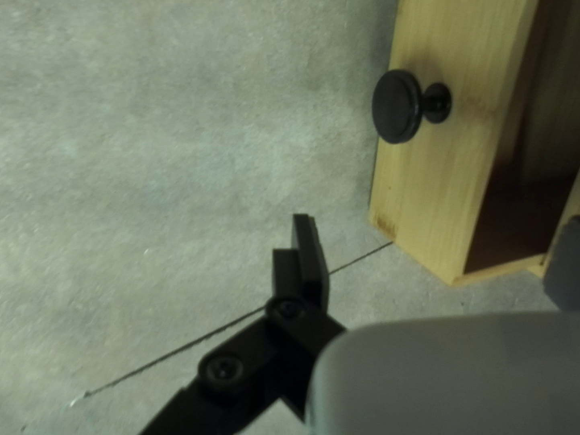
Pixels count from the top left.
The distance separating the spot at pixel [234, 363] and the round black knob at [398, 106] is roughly 5.1 inches.
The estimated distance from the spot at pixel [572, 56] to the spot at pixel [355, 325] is 8.5 inches.
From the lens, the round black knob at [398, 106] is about 7.1 inches away.
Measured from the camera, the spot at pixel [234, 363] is 3.8 inches away.
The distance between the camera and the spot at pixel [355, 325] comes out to 12.5 inches.
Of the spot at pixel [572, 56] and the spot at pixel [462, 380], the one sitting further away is the spot at pixel [572, 56].
